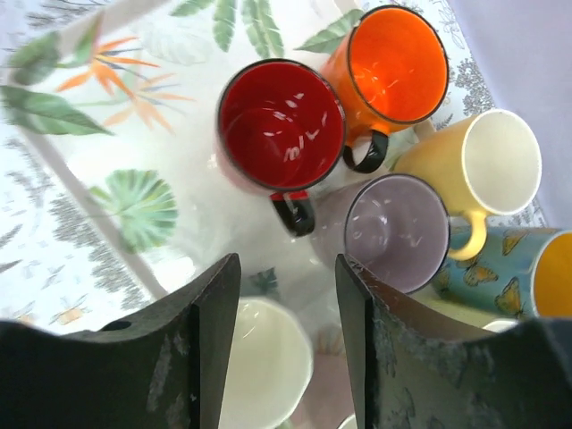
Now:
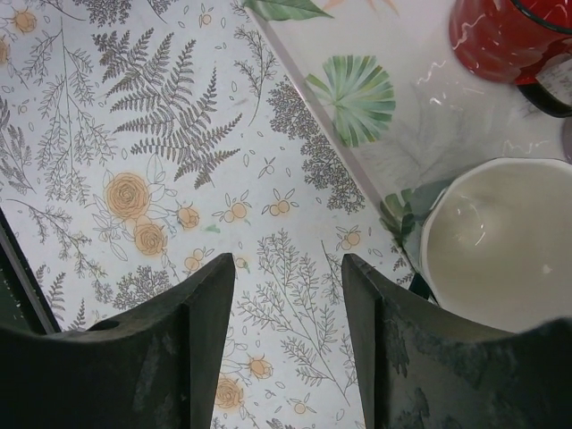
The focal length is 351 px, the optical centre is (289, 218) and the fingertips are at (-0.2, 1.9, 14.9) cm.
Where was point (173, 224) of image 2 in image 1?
out of view
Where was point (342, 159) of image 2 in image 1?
[128, 266]
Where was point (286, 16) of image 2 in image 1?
[64, 131]
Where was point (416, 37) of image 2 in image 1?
[192, 155]
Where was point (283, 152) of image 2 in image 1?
[70, 260]
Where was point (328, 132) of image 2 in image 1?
[111, 241]
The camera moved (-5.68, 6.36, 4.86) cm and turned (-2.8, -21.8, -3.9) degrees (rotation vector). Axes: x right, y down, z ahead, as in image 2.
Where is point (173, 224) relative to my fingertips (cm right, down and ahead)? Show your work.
Same point in image 1: out of view, so can't triangulate
Estimated depth: about 29.4 cm
Right of the camera = (x - centre x) * depth / focal length = (173 - 289) * 29.4 / 351 = -9.7 cm
Down from the camera = (y - centre y) * depth / focal length = (224 - 218) * 29.4 / 351 = 0.5 cm
Offset = (right, down, depth) - fingertips = (-9.7, 0.5, 29.4) - (-0.2, 1.9, 14.9) = (-9.5, -1.4, 14.5) cm
Between the fingers? no
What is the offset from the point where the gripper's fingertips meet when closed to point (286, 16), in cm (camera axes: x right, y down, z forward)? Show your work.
Same point in image 1: (64, 131)
Lens distortion: small
With the camera's turn undone = (64, 131) rotated by (2.8, 21.8, 3.9) degrees = (226, 117)
Parallax in y = 117 - 16 = 101 px
Pixels from centre = 117 - 218 = -101 px
Depth = (focal length * move down - pixels from centre * move ahead) / parallax = (351 * 6.36 - (-101) * 4.86) / 101 = (2232.36 - (-490.86)) / 101 = 2723.22 / 101 = 27.0 cm
Right of the camera = (x - centre x) * depth / focal length = (286 - 289) * 27.0 / 351 = -0.2 cm
Down from the camera = (y - centre y) * depth / focal length = (16 - 218) * 27.0 / 351 = -15.5 cm
Offset = (right, down, depth) - fingertips = (-0.2, -15.5, 27.0) - (-0.2, 1.9, 14.9) = (0.0, -17.4, 12.1) cm
Between the fingers? no
